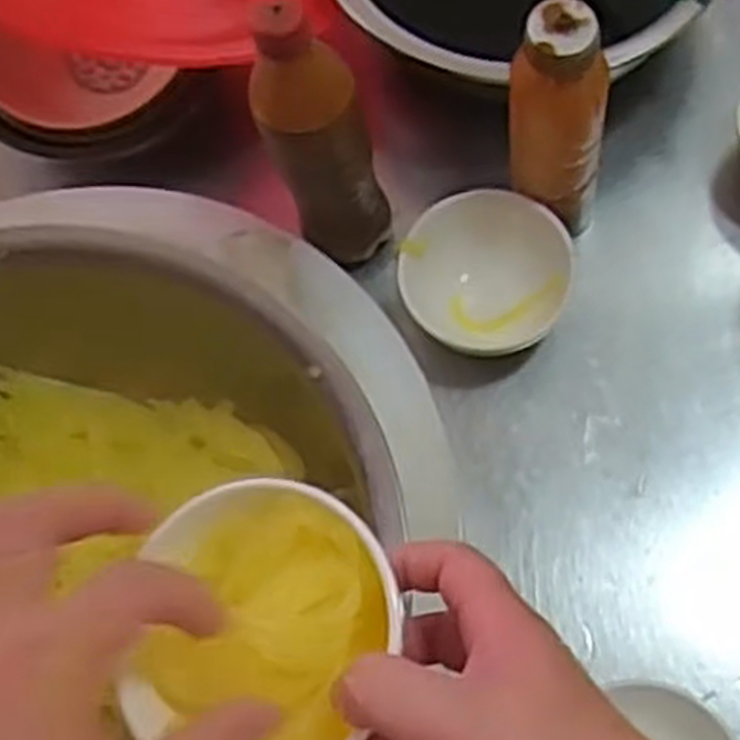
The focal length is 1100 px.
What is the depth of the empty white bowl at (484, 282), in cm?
70.7
